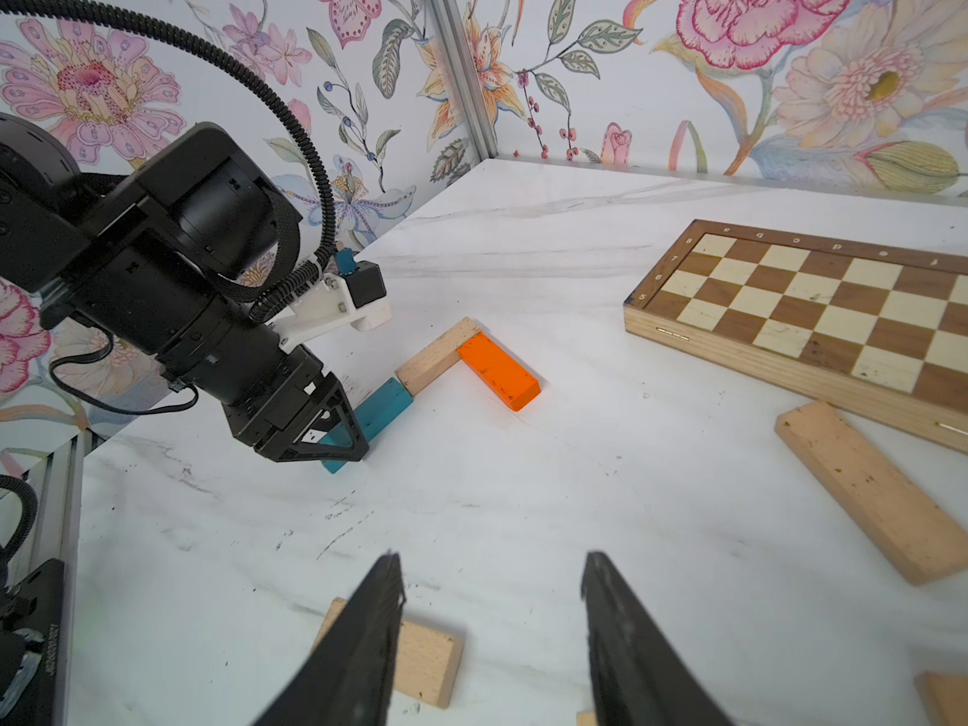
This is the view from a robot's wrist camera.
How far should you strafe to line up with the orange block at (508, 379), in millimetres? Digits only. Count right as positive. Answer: +14
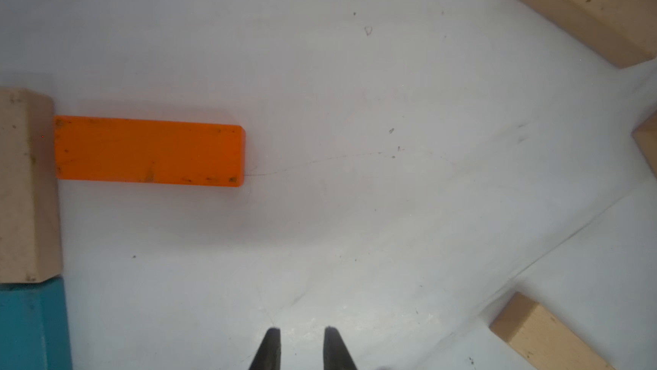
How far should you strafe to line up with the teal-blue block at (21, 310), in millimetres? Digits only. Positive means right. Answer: -143
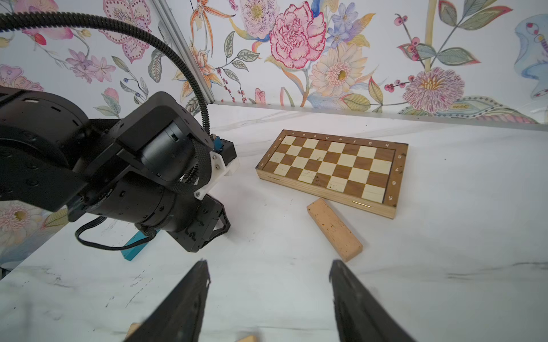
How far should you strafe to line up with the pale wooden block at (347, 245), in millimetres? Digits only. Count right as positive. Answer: +104
